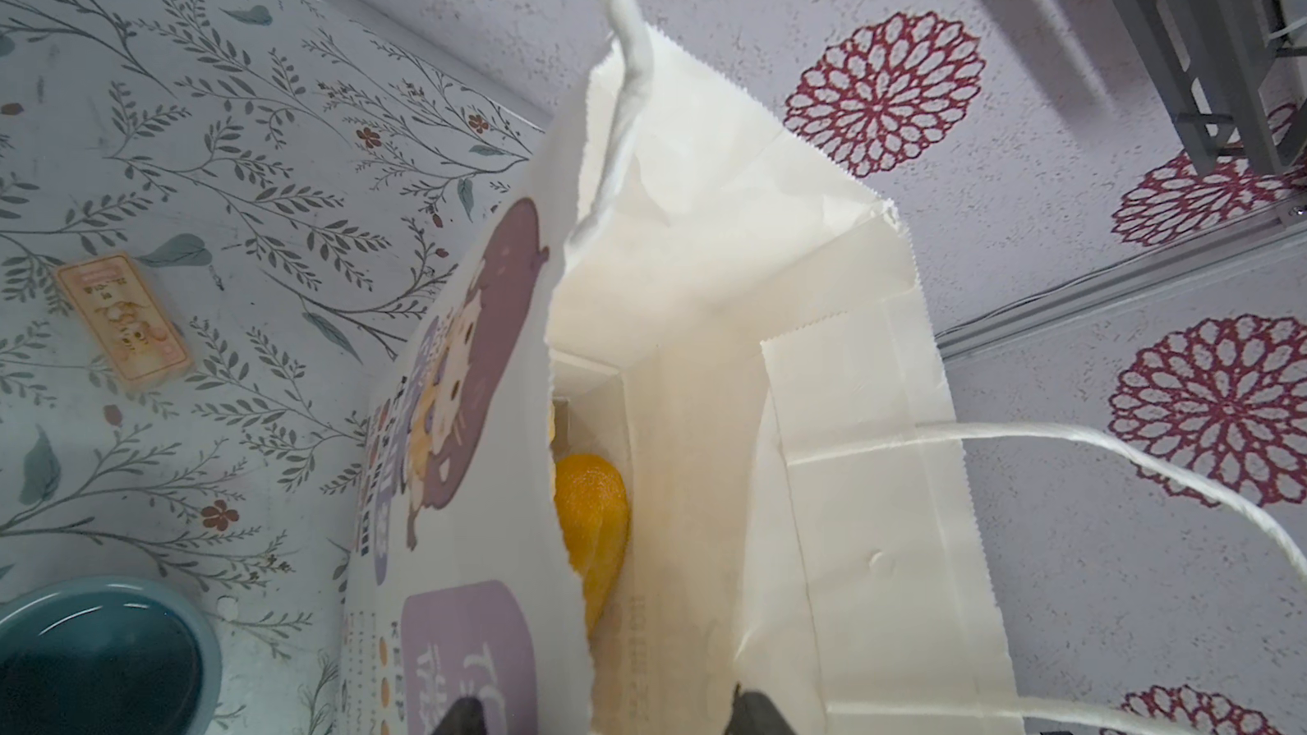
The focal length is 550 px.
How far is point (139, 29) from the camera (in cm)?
30.9
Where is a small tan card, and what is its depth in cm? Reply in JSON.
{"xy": [102, 283], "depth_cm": 26.1}
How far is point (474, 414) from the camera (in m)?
0.113
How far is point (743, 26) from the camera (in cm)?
44.3
